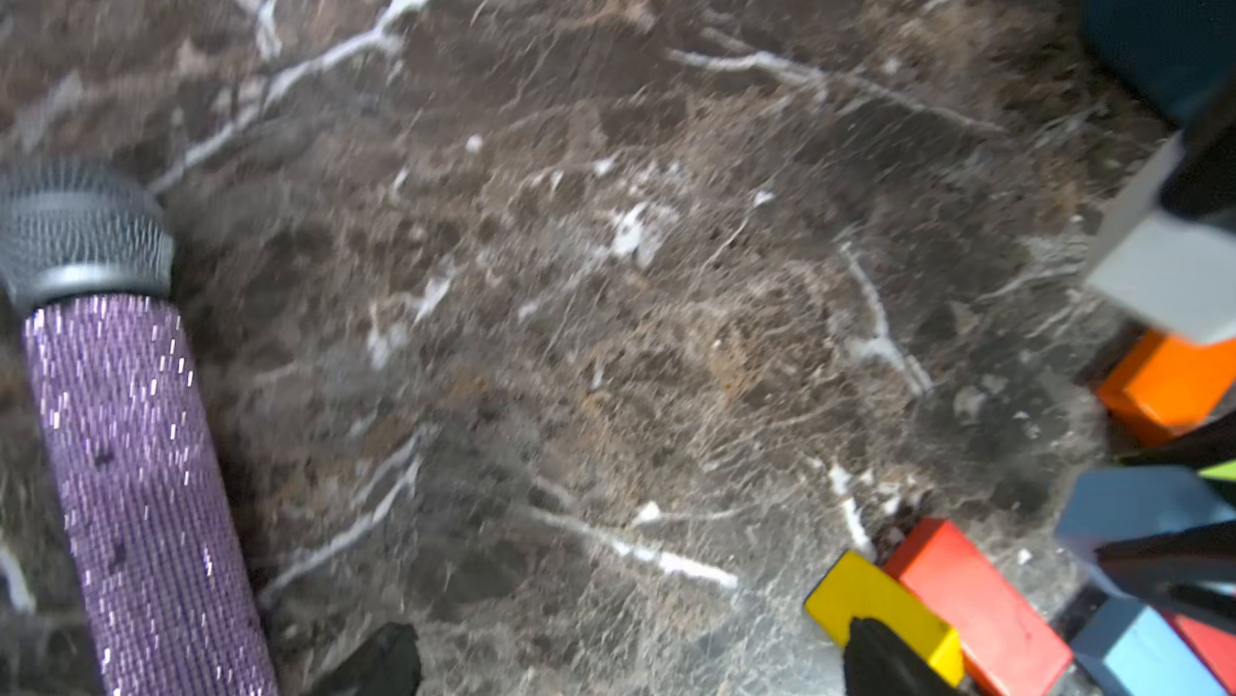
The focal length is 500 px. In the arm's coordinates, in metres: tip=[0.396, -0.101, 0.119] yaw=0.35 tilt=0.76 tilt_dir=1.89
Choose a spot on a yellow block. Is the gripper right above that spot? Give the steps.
Yellow block: pixel (856, 592)
Where the gripper would land: (616, 579)
Error right in the picture ≈ 0.089 m
Error up in the picture ≈ -0.004 m
Picture right, in the arm's axes = (cos(yaw), sin(yaw)) = (cos(0.35), sin(0.35)) = (0.939, 0.343)
Picture up, in the arm's axes = (-sin(yaw), cos(yaw)) = (-0.343, 0.939)
Move = error right × picture right + error up × picture up = 0.089 × (0.939, 0.343) + (-0.004) × (-0.343, 0.939) = (0.085, 0.027) m
New position = tip + move = (0.396, -0.101) + (0.085, 0.027) = (0.481, -0.074) m
Distance to move = √(0.085² + 0.027²) = 0.089 m
Lined up (within 0.02 m)? 0.089 ≥ 0.02, so no
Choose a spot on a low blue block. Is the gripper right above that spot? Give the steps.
Low blue block: pixel (1125, 503)
Where the gripper would land: (616, 579)
Error right in the picture ≈ 0.162 m
Error up in the picture ≈ 0.025 m
Picture right, in the arm's axes = (cos(yaw), sin(yaw)) = (cos(0.35), sin(0.35)) = (0.939, 0.343)
Picture up, in the arm's axes = (-sin(yaw), cos(yaw)) = (-0.343, 0.939)
Move = error right × picture right + error up × picture up = 0.162 × (0.939, 0.343) + 0.025 × (-0.343, 0.939) = (0.144, 0.079) m
New position = tip + move = (0.396, -0.101) + (0.144, 0.079) = (0.540, -0.022) m
Distance to move = √(0.144² + 0.079²) = 0.164 m
Lined up (within 0.02 m)? 0.164 ≥ 0.02, so no
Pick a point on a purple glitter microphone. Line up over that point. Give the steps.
Purple glitter microphone: pixel (71, 226)
Where the gripper would land: (616, 579)
Error right in the picture ≈ -0.185 m
Error up in the picture ≈ 0.109 m
Picture right, in the arm's axes = (cos(yaw), sin(yaw)) = (cos(0.35), sin(0.35)) = (0.939, 0.343)
Picture up, in the arm's axes = (-sin(yaw), cos(yaw)) = (-0.343, 0.939)
Move = error right × picture right + error up × picture up = -0.185 × (0.939, 0.343) + 0.109 × (-0.343, 0.939) = (-0.211, 0.039) m
New position = tip + move = (0.396, -0.101) + (-0.211, 0.039) = (0.185, -0.062) m
Distance to move = √((-0.211)² + 0.039²) = 0.215 m
Already lined up (within 0.02 m)? 0.215 ≥ 0.02, so no
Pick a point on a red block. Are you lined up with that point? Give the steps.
Red block: pixel (1016, 655)
Where the gripper would land: (616, 579)
Error right in the picture ≈ 0.142 m
Error up in the picture ≈ -0.023 m
Picture right, in the arm's axes = (cos(yaw), sin(yaw)) = (cos(0.35), sin(0.35)) = (0.939, 0.343)
Picture up, in the arm's axes = (-sin(yaw), cos(yaw)) = (-0.343, 0.939)
Move = error right × picture right + error up × picture up = 0.142 × (0.939, 0.343) + (-0.023) × (-0.343, 0.939) = (0.141, 0.027) m
New position = tip + move = (0.396, -0.101) + (0.141, 0.027) = (0.537, -0.074) m
Distance to move = √(0.141² + 0.027²) = 0.144 m
Lined up (within 0.02 m)? 0.144 ≥ 0.02, so no
